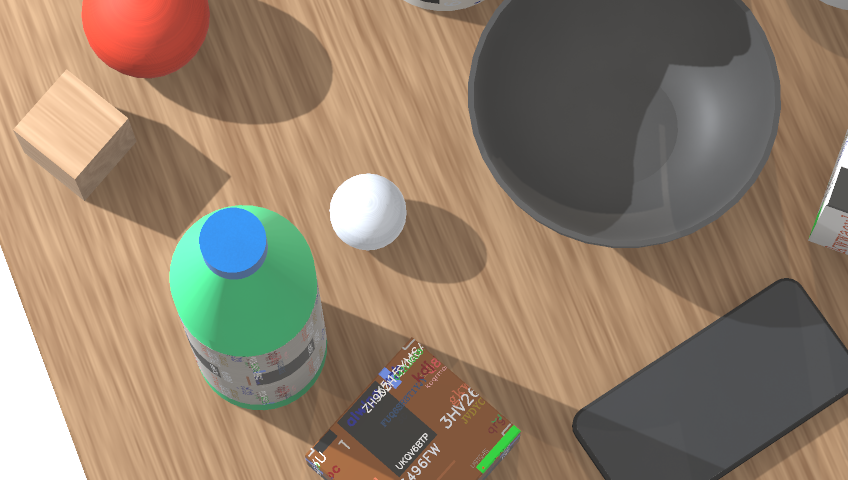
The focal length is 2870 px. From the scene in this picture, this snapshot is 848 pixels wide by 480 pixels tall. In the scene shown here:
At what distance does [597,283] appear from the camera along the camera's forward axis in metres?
1.496

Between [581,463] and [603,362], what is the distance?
5.4cm

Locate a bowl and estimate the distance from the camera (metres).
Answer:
(624,113), 1.515 metres

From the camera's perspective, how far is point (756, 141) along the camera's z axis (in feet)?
4.834

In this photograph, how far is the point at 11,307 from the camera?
7.849 feet

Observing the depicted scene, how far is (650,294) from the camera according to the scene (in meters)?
1.494

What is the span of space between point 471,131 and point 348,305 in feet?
0.375

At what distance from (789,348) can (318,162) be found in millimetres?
265

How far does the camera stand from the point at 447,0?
1511 mm

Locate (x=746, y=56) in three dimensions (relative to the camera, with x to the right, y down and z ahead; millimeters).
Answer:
(167, -95, 1486)

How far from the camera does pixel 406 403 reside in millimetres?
1452

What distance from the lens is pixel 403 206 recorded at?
58.21 inches

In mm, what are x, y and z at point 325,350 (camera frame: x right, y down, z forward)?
(-51, 57, 1475)

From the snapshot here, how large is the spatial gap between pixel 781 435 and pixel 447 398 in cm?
17.3

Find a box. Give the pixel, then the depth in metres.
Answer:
(414, 427), 1.449 metres

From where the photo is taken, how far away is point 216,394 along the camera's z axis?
4.862 feet
